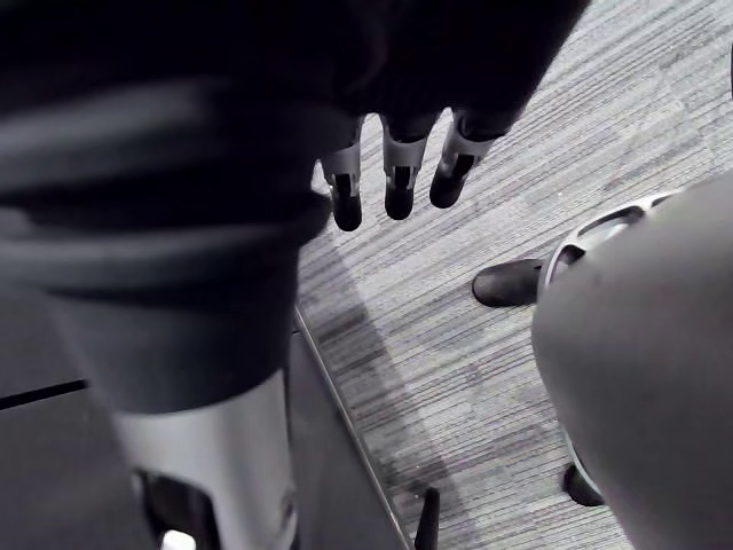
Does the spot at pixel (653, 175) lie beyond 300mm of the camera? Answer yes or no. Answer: yes
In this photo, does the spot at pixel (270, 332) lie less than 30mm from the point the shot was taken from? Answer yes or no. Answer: no
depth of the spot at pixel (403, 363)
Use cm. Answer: about 60.7cm
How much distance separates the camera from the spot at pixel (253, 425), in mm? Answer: about 64mm
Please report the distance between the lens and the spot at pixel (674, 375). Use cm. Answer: about 11.9cm
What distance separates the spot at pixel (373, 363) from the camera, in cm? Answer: about 62.6cm
